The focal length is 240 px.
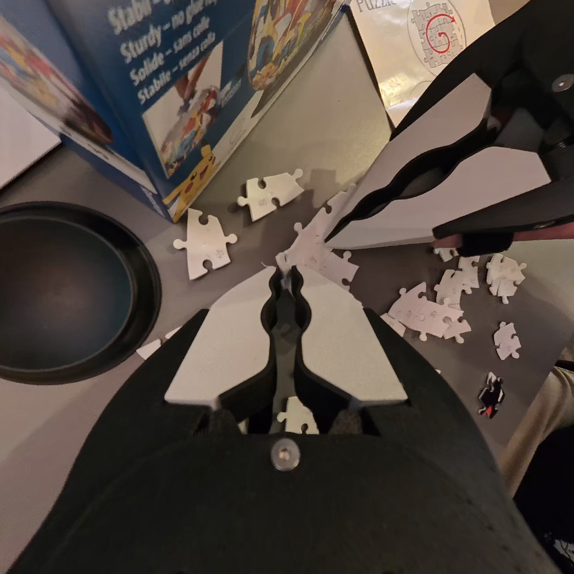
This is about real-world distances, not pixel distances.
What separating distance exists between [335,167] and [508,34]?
3.68 inches

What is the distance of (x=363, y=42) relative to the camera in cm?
17.2

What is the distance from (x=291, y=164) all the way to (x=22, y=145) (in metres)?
0.137

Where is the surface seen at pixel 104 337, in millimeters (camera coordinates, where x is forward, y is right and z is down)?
(119, -90, 25)

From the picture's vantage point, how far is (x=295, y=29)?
0.347 feet

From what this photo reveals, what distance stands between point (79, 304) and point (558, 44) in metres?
0.224

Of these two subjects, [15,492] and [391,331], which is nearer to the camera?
[391,331]

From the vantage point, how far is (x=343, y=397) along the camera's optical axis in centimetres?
6.4

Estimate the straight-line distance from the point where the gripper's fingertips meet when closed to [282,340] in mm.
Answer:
49

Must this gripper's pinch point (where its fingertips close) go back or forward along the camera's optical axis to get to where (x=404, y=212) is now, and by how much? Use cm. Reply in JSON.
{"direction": "back", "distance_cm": 2.1}

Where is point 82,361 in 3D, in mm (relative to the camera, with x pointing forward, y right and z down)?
(117, -100, 36)

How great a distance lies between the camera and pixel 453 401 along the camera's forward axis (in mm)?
62

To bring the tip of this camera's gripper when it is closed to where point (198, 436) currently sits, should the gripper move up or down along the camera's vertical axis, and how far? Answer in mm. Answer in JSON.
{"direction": "down", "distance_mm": 42}

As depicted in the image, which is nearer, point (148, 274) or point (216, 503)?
point (216, 503)

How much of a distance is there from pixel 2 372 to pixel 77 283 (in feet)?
0.166

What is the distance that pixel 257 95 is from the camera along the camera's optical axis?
0.382ft

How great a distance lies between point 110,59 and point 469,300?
26.1 cm

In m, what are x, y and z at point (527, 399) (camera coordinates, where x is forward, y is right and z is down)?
(0.239, 0.238, 0.112)

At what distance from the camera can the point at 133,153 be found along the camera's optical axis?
0.206ft

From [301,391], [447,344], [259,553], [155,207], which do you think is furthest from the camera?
[447,344]

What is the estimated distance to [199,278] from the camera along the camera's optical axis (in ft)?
0.472

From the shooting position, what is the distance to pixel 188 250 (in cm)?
13.9

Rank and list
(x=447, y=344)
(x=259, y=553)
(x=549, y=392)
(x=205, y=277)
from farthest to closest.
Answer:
(x=549, y=392) > (x=447, y=344) > (x=205, y=277) > (x=259, y=553)

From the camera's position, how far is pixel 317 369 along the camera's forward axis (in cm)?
7.1

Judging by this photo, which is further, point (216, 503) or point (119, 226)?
point (119, 226)

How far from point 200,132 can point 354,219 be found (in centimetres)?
9.4

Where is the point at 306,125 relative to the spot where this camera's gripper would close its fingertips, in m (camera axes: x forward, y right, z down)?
(0.020, 0.013, -0.099)
